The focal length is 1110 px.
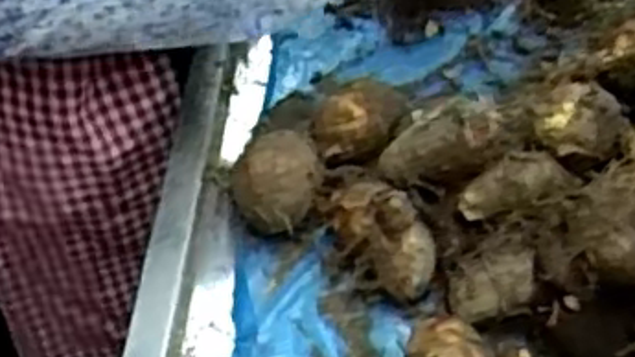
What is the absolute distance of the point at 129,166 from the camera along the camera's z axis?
2.103 feet

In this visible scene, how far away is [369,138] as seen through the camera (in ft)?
1.93

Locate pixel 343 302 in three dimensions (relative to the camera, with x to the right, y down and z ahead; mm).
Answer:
(13, 61, 546)

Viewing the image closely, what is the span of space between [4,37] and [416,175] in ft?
0.67

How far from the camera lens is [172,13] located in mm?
518

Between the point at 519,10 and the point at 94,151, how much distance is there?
27.5 centimetres

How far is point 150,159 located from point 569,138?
0.24 m

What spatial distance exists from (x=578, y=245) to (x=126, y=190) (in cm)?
30.1

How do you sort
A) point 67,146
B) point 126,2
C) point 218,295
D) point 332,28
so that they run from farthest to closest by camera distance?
point 332,28, point 67,146, point 218,295, point 126,2

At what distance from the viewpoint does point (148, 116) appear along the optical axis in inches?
25.00

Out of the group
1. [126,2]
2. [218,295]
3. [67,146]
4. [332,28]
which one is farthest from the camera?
[332,28]

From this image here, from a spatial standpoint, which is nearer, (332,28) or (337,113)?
(337,113)

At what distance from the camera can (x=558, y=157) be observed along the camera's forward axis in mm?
531

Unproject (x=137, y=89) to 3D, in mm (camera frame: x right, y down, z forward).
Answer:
(-102, -51, 627)

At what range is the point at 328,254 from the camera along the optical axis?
0.55m

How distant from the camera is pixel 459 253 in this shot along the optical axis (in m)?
0.54

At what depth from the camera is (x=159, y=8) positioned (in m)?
0.51

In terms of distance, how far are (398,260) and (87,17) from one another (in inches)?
7.23

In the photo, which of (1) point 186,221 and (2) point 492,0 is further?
(2) point 492,0

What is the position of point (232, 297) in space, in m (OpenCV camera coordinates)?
(-0.042, 0.059, 0.552)

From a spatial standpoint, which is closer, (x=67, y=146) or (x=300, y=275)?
(x=300, y=275)

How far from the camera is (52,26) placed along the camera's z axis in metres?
0.49

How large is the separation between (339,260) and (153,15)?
5.87 inches
